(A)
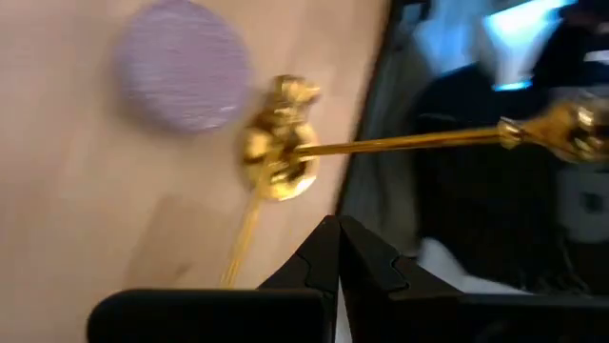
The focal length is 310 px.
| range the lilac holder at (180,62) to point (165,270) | 116 millimetres |
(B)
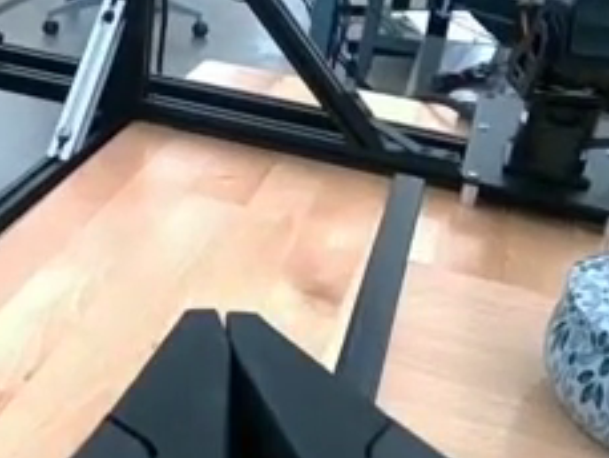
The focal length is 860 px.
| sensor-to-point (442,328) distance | 291 millimetres |
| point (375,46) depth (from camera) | 3063 millimetres |
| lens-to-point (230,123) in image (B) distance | 750 millimetres |
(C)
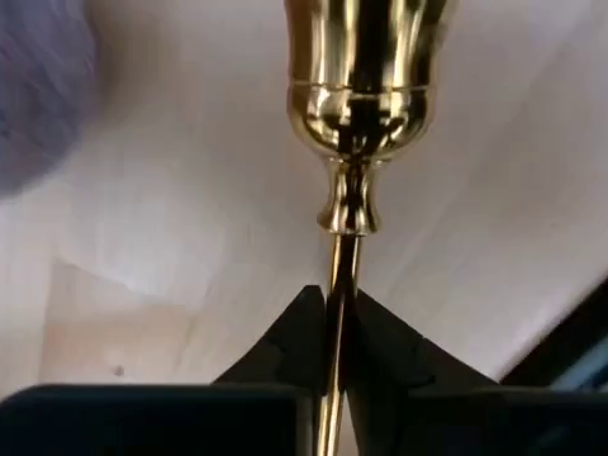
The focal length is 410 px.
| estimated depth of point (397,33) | 73 millimetres |
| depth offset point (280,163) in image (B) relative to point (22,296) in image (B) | 212 millimetres |
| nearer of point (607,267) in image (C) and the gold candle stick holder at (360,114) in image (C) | the gold candle stick holder at (360,114) in image (C) |
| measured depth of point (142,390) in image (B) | 80 millimetres |
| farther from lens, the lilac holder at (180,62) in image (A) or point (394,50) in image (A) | point (394,50) in image (A) |
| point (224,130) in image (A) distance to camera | 207 millimetres |
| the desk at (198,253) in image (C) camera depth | 118 millimetres |
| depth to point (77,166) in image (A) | 150 millimetres |
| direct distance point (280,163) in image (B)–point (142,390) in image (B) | 649 millimetres |
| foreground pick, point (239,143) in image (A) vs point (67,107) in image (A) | point (67,107) in image (A) |
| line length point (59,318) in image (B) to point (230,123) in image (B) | 299 millimetres |
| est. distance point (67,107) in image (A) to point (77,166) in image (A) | 29 millimetres |
